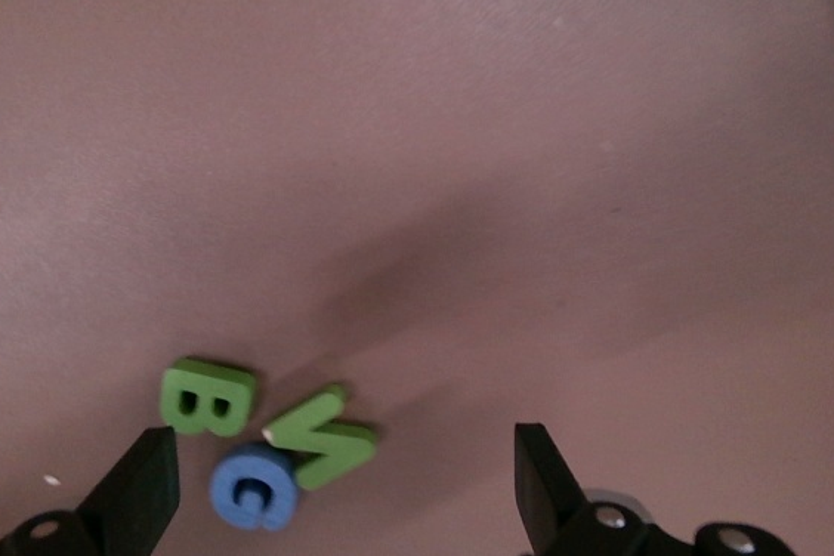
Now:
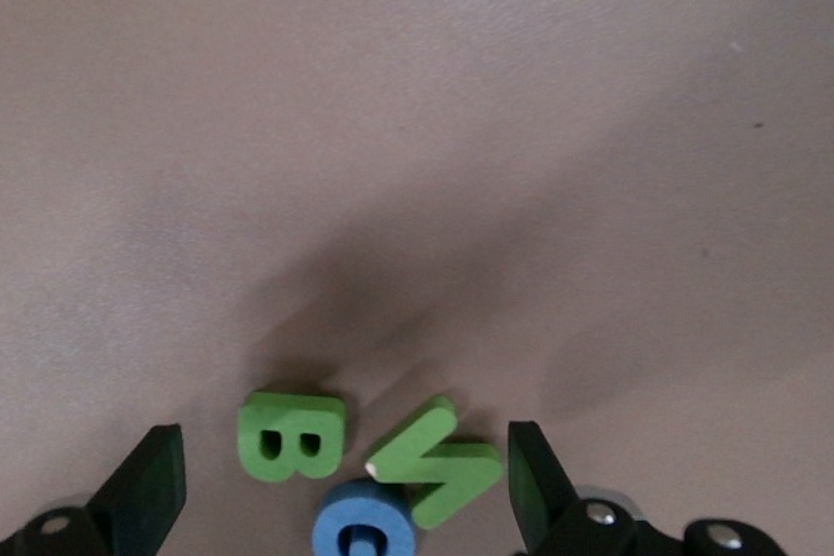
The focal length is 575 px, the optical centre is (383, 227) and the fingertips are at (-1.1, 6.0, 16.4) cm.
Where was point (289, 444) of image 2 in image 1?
[203, 405]
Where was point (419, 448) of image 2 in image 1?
[309, 424]
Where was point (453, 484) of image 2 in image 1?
[333, 456]
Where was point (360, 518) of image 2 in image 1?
[253, 473]
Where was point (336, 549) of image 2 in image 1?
[230, 495]
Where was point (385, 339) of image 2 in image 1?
[296, 331]
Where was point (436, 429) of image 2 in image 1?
[326, 410]
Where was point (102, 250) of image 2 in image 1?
[69, 221]
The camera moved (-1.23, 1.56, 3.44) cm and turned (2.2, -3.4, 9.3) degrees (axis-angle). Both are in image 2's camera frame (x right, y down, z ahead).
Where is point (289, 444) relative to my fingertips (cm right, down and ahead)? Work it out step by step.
Match in image 1: (203, 405)
Lens distortion: small
Without the rotation = (203, 405) rotated by (-2.2, 3.4, -9.3) degrees = (270, 451)
Disparity in x = 270 - 289 = -19 px
Pixels from centre = 270 - 383 = -113 px
Depth = (focal length * move right - pixels from centre * move ahead) / disparity = (575 * (-1.23) - (-113) * 3.44) / (-19) = (-707.25 - (-388.72)) / (-19) = -318.53 / (-19) = 16.8 cm
Right of the camera = (x - centre x) * depth / focal length = (289 - 383) * 16.8 / 575 = -2.7 cm
Down from the camera = (y - centre y) * depth / focal length = (444 - 227) * 16.8 / 575 = 6.3 cm
Offset = (right, down, depth) - fingertips = (-2.7, 6.3, 16.8) - (-1.1, 6.0, 16.4) = (-1.6, 0.3, 0.4) cm
Between the fingers? yes
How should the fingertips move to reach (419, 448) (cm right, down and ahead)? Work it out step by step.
Match in image 1: (309, 424)
Lens distortion: small
Without the rotation = (309, 424) rotated by (-2.2, 3.4, -9.3) degrees = (377, 455)
Disparity in x = 377 - 419 = -42 px
Pixels from centre = 377 - 383 = -6 px
Depth = (focal length * move right - pixels from centre * move ahead) / disparity = (575 * (-1.23) - (-6) * 3.44) / (-42) = (-707.25 - (-20.64)) / (-42) = -686.61 / (-42) = 16.3 cm
Right of the camera = (x - centre x) * depth / focal length = (419 - 383) * 16.3 / 575 = 1.0 cm
Down from the camera = (y - centre y) * depth / focal length = (448 - 227) * 16.3 / 575 = 6.3 cm
Offset = (right, down, depth) - fingertips = (1.0, 6.3, 16.3) - (-1.1, 6.0, 16.4) = (2.1, 0.3, -0.1) cm
Between the fingers? maybe
